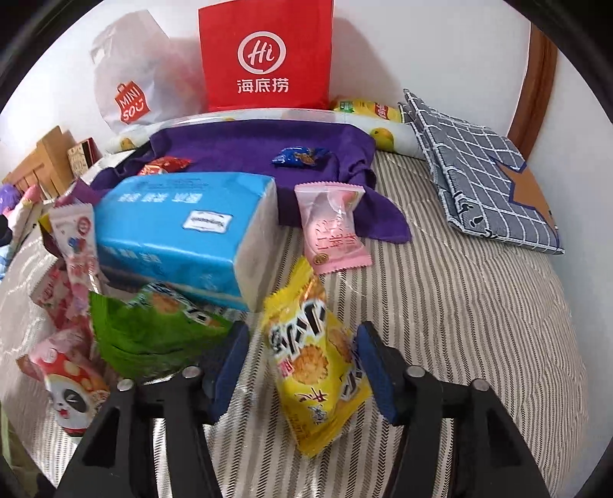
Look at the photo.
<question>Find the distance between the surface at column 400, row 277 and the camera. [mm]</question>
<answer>177</answer>
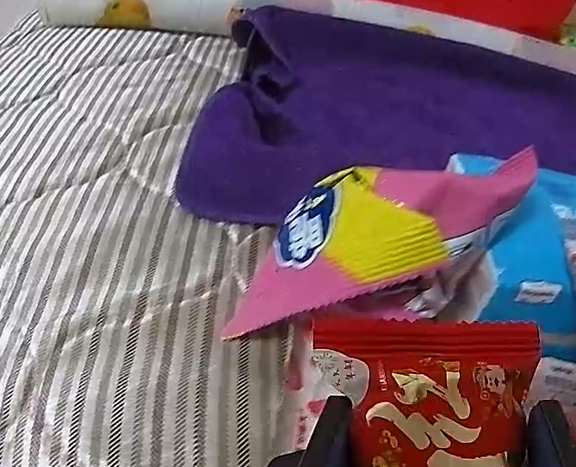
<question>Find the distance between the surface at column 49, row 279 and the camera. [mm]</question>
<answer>229</answer>
